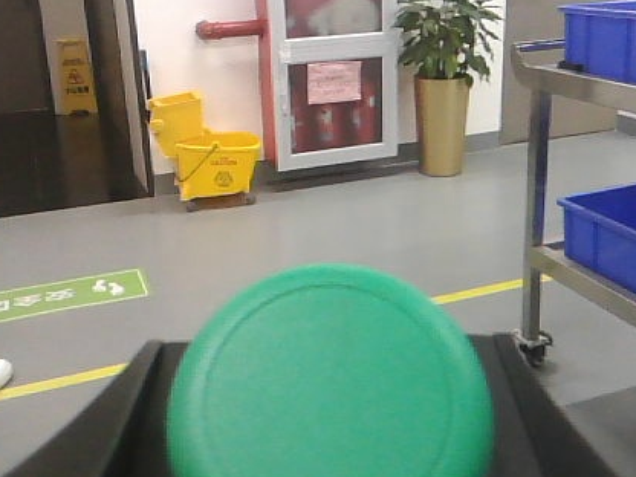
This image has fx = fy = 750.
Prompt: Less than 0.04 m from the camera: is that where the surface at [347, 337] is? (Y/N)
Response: N

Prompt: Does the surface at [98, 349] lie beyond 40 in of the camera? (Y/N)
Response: Y

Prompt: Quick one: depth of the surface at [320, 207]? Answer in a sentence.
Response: The z-distance from the camera to the surface at [320, 207] is 3686 mm.

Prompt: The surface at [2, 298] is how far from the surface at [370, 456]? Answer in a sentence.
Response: The direct distance between the surface at [370, 456] and the surface at [2, 298] works out to 2995 mm.

